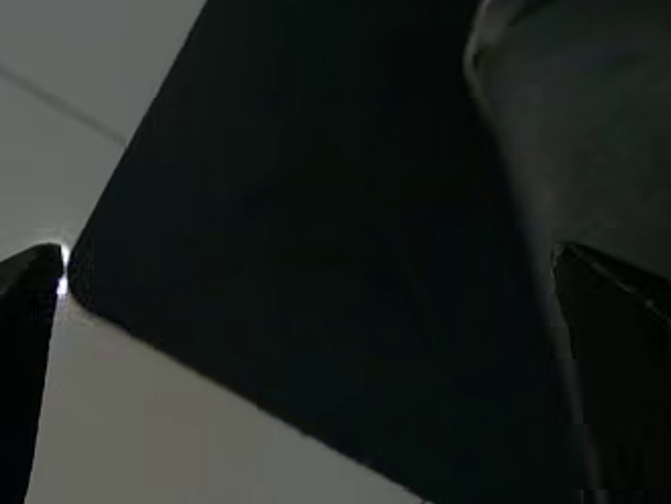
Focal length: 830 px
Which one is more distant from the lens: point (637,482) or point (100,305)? point (100,305)
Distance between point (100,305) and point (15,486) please 701 millimetres
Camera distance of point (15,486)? 92 millimetres
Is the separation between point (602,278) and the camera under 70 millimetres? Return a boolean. false
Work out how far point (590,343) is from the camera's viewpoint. 107 millimetres
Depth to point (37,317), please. 100 millimetres
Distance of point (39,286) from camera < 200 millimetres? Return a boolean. true
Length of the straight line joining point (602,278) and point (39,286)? 69 millimetres
